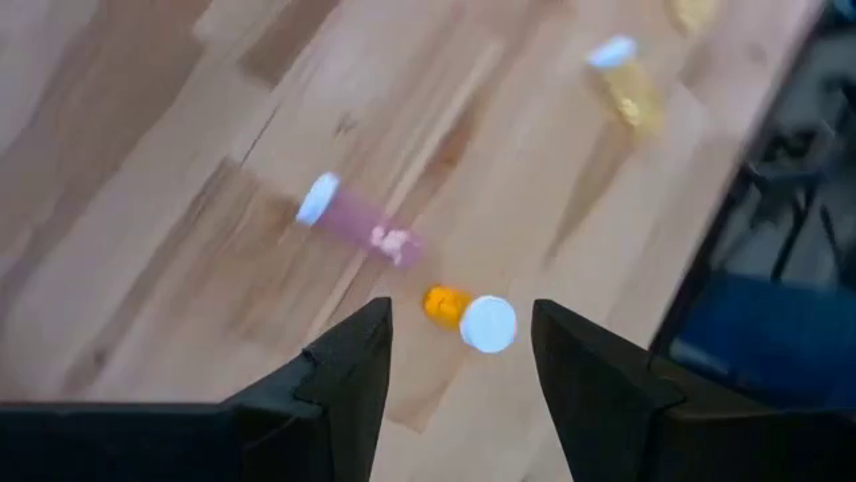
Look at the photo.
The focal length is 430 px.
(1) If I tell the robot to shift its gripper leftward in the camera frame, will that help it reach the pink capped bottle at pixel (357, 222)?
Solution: yes
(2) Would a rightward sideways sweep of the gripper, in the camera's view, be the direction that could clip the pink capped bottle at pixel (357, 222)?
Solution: no
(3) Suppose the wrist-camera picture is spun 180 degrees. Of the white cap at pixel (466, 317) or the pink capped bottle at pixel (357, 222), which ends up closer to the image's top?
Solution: the white cap
